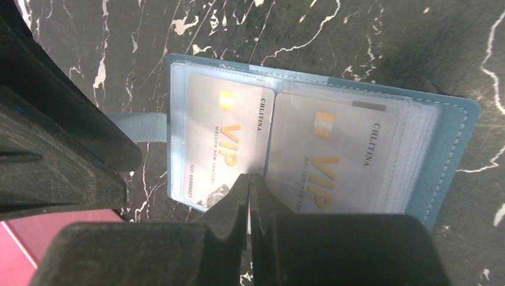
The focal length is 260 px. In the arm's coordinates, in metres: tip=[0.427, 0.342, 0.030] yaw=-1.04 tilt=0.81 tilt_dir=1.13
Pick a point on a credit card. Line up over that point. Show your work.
Credit card: at (329, 156)
Spot straight below the gripper: (249, 170)
Gap right in the image ≈ 0.051 m
Gap up in the image ≈ 0.019 m
Image right, in the arm's axes = (cos(yaw), sin(yaw)) = (cos(-1.04), sin(-1.04)) = (0.506, -0.862)
Image up, in the arm's axes = (-sin(yaw), cos(yaw)) = (0.862, 0.506)
Move = gap right * image right + gap up * image up = 0.051 * (0.506, -0.862) + 0.019 * (0.862, 0.506) = (0.042, -0.034) m
Goal = tip + move = (0.427, 0.342) + (0.042, -0.034) = (0.469, 0.308) m
Length of the move = sqrt(0.042^2 + (-0.034)^2) = 0.054 m
Lined up already (within 0.02 m)? 0.054 >= 0.02, so no
